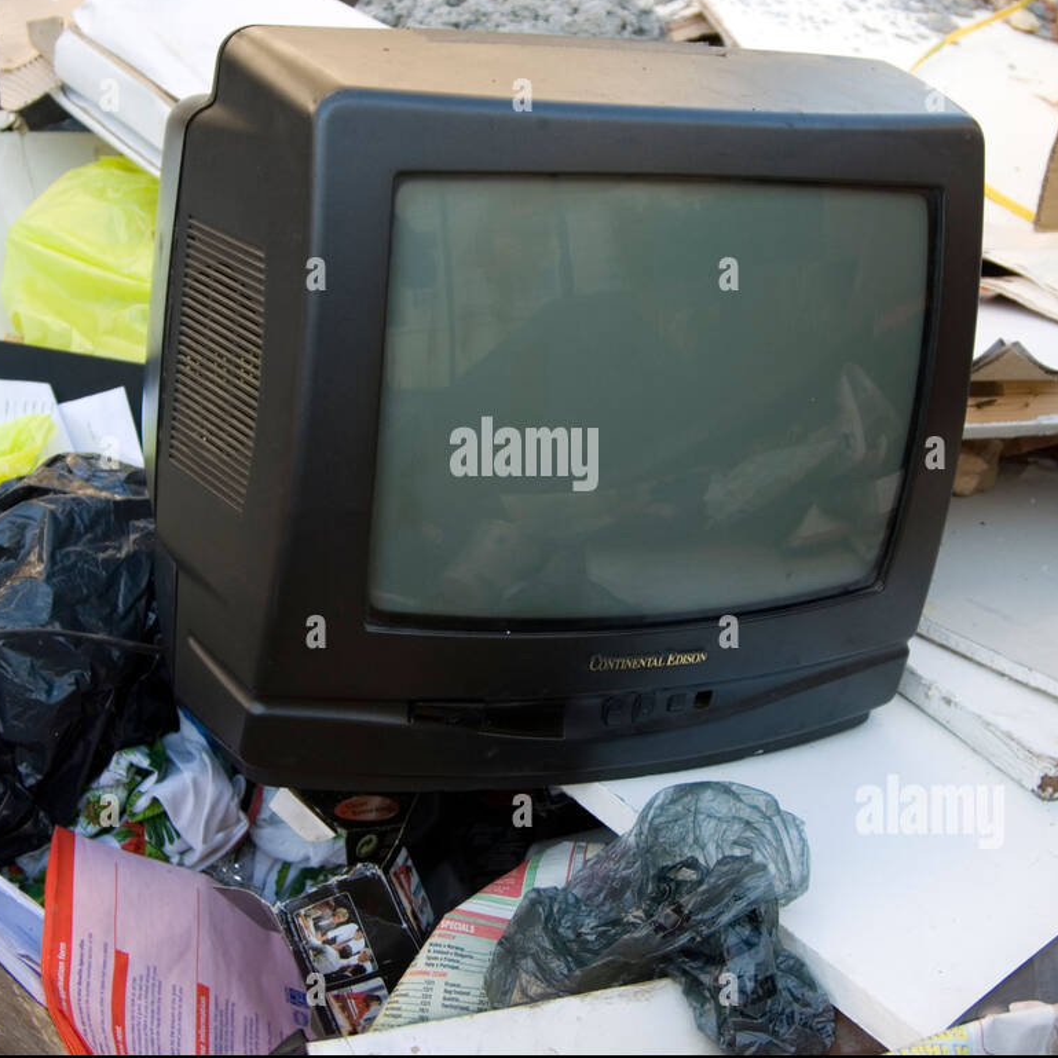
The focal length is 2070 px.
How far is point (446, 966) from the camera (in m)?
0.958
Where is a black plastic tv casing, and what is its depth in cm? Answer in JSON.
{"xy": [322, 392], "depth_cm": 85.6}
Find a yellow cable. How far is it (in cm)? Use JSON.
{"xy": [969, 26], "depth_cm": 151.2}
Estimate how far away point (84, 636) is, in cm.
99.6
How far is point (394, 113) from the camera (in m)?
0.834
